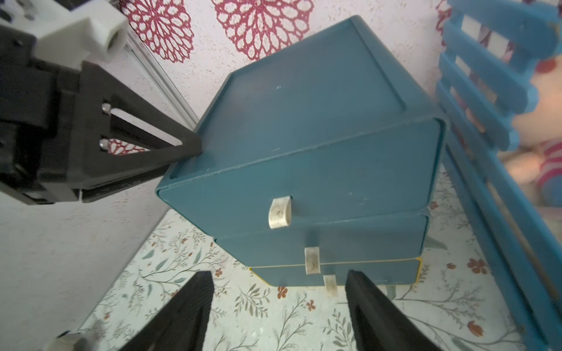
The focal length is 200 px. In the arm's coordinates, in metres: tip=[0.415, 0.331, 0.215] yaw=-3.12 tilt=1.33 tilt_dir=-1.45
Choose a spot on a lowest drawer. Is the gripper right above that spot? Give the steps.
Lowest drawer: pixel (386, 273)
Going straight down, the gripper lands: below the image
Offset right in the image ≈ 0.063 m
Offset up in the image ≈ 0.055 m
Image right, in the arm's axes = (cos(yaw), sin(yaw)) = (cos(-3.12), sin(-3.12)) = (-1.000, -0.022)
Image up, in the arm's axes = (-sin(yaw), cos(yaw)) = (0.022, -1.000)
Move = offset right · image right + offset up · image up = 0.063 · (-1.000, -0.022) + 0.055 · (0.022, -1.000) = (-0.062, -0.056) m
Target = tip + move = (0.415, 0.331) + (-0.062, -0.056) = (0.353, 0.275) m
Distance to move = √((-0.062)² + (-0.056)²) = 0.084 m
Lined up (within 0.02 m)? 0.084 ≥ 0.02, so no
